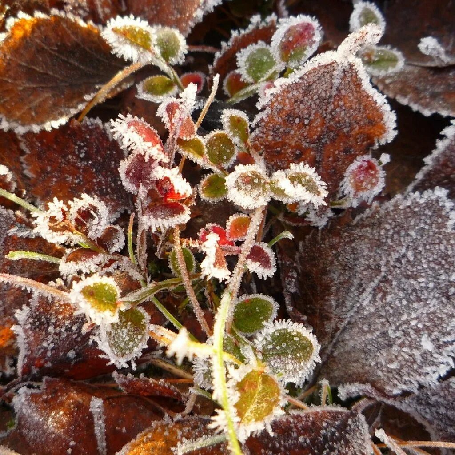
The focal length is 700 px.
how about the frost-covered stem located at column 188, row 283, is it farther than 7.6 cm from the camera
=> yes
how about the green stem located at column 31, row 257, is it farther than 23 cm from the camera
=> no
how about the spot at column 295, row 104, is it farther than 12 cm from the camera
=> yes
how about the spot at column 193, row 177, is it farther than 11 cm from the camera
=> yes
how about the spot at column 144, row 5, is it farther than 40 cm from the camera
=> no
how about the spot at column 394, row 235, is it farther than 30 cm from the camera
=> no
